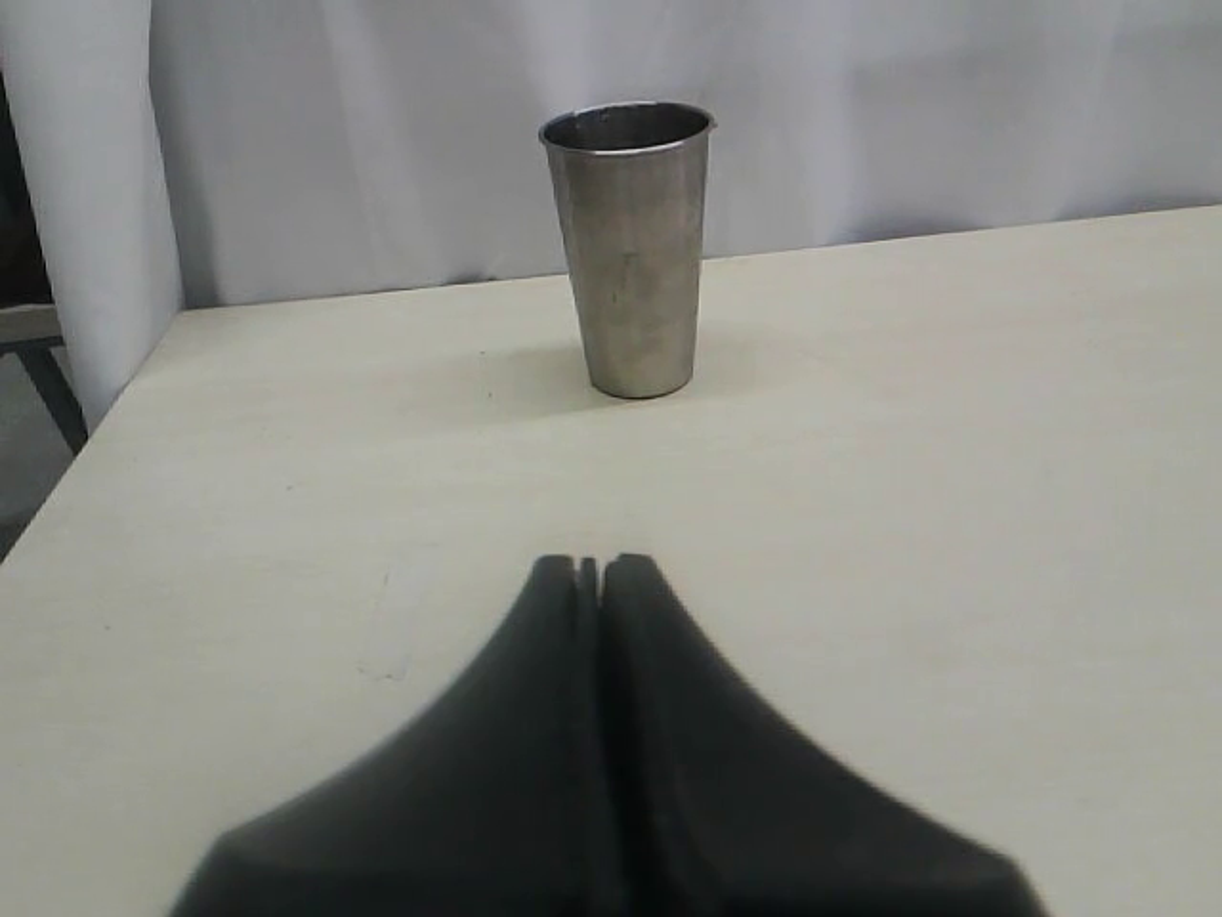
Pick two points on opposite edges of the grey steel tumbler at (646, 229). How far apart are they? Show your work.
Physical size ≈ 15.6 cm
Opposite edges: (621, 104), (679, 386)
Apparent size = sqrt((679 - 621)^2 + (386 - 104)^2) = 288 px
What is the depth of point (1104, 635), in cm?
34.6
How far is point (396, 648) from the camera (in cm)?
37.0
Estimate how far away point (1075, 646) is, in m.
0.34
